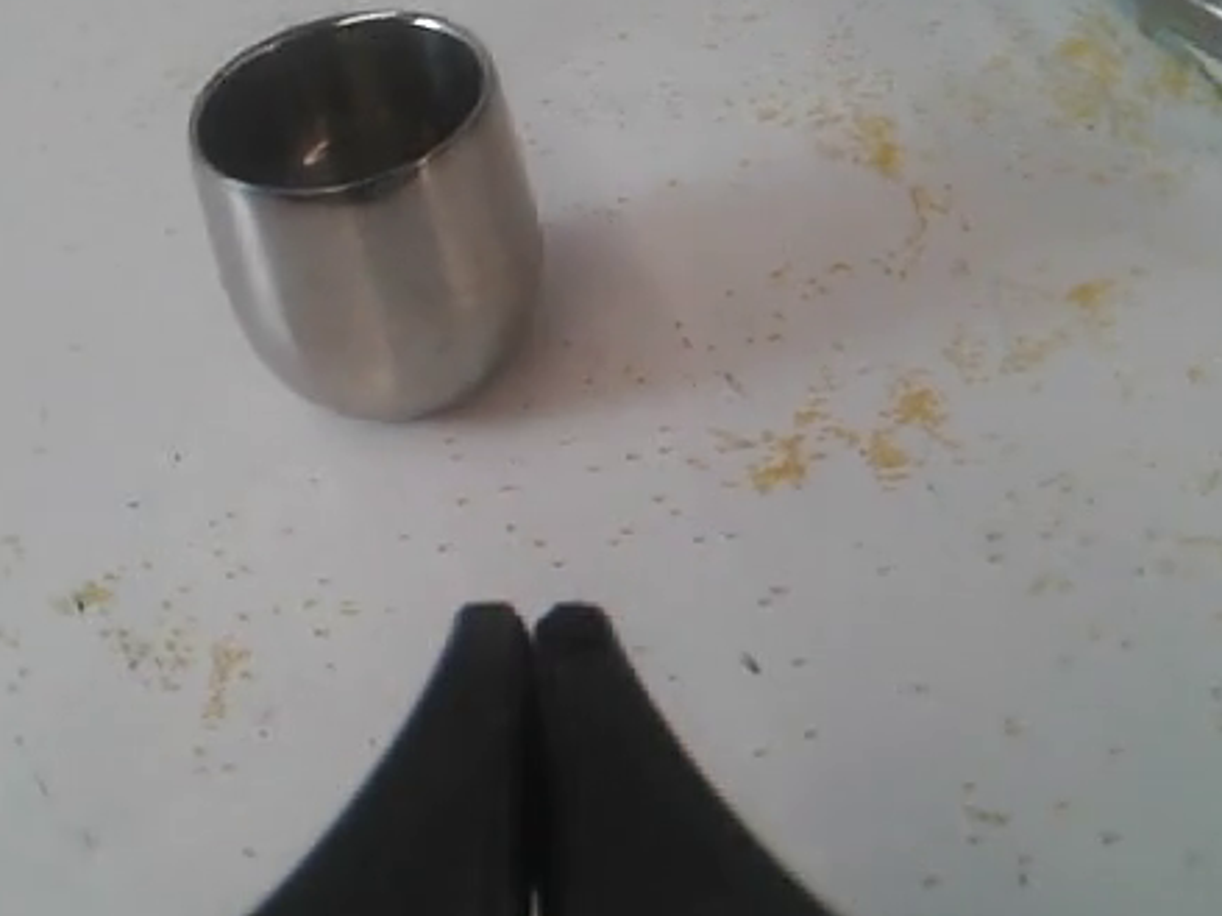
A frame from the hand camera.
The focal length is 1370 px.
Is the width of the small steel cup above 2 inches?
A) No
B) Yes
Answer:
B)
From this vantage point, how far off is the small steel cup?
A) 43 inches
B) 5 inches
C) 11 inches
D) 22 inches
Answer:
C)
